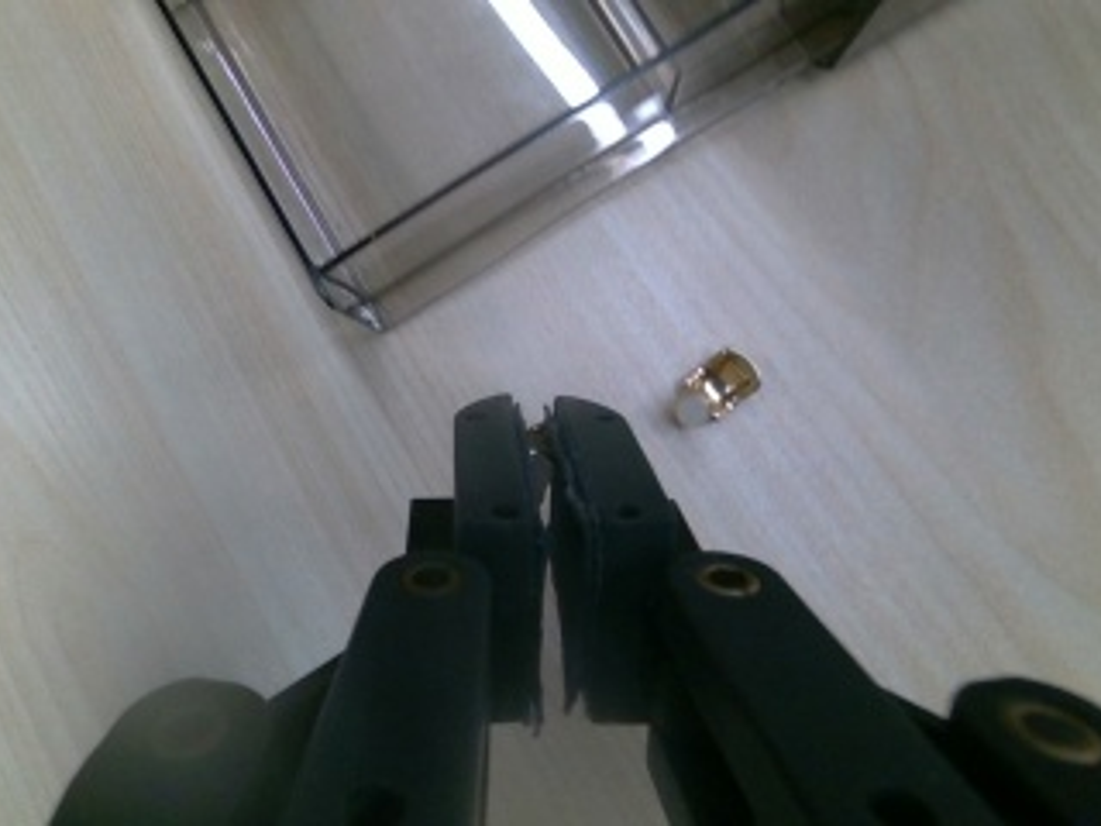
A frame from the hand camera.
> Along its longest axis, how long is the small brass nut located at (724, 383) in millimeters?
16 millimetres.
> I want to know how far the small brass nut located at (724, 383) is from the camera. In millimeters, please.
132 millimetres.
